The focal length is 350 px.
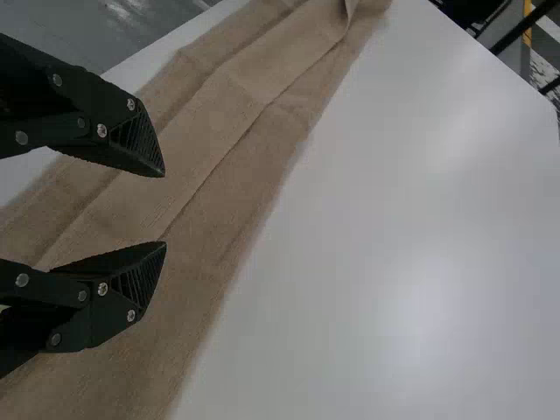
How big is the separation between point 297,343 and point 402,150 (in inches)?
11.43

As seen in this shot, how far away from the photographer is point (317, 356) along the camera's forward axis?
0.907 feet

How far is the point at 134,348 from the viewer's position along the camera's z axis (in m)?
0.21

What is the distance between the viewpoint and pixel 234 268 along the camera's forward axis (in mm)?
277

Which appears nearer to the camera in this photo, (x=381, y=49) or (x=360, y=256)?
(x=360, y=256)

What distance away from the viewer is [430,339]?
329mm

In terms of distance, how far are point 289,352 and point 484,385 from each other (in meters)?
0.21

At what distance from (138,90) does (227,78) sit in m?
0.09

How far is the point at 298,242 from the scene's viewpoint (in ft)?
1.04

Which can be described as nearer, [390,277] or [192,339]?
[192,339]

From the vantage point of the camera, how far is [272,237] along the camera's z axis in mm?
310

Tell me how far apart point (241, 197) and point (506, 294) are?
0.33 m

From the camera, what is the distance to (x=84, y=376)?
20.0 centimetres

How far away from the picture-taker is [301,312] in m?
0.29

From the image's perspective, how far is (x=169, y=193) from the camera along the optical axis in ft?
0.88

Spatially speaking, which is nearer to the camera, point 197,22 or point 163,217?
point 163,217

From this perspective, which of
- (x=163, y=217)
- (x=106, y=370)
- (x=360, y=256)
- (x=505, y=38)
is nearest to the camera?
(x=106, y=370)

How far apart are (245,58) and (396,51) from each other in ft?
1.03

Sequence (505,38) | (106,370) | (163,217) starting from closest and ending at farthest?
(106,370) → (163,217) → (505,38)

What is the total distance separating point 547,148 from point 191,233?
2.224 ft

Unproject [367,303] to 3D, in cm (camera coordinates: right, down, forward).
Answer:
(7.7, 8.8, 31.9)

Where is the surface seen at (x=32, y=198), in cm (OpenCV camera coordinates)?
(-17.6, -0.7, 23.9)

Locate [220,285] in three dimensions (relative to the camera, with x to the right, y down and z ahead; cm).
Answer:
(-4.9, 6.0, 26.4)
